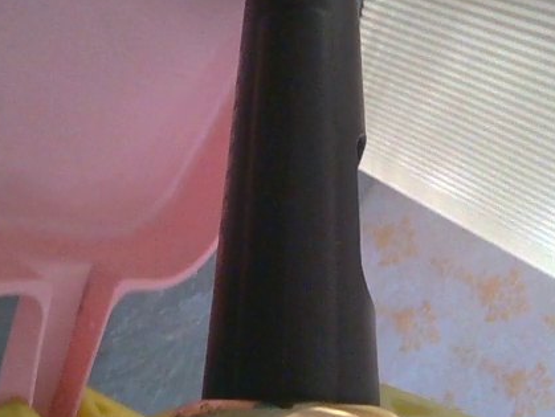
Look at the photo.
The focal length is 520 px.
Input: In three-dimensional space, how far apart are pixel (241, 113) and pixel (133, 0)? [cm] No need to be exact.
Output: Approx. 11 centimeters
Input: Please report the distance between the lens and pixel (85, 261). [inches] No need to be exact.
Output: Approx. 7 inches
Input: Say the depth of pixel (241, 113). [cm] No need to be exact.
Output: Approx. 8 centimeters
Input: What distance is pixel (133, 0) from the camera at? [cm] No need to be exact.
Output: Approx. 17 centimeters
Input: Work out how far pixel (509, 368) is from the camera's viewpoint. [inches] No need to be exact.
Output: Approx. 20 inches
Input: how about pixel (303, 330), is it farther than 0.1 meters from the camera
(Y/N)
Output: N
